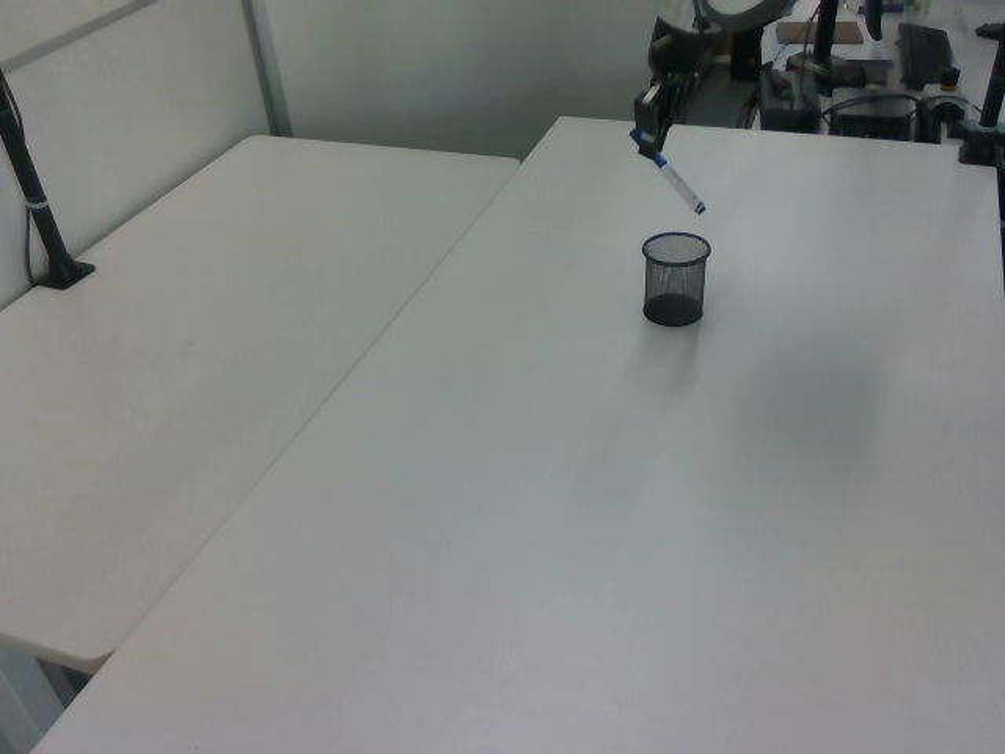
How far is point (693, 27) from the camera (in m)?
1.116
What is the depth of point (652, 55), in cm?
117.1
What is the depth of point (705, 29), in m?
1.108
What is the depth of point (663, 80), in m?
1.172
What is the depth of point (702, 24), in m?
1.112
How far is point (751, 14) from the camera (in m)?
0.978
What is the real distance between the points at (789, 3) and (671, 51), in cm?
20.6
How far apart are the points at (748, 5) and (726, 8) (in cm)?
2.3
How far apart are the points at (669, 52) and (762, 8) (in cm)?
19.1
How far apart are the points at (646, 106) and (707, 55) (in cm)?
9.3
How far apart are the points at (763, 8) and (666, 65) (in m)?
0.201
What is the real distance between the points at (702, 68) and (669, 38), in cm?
5.8
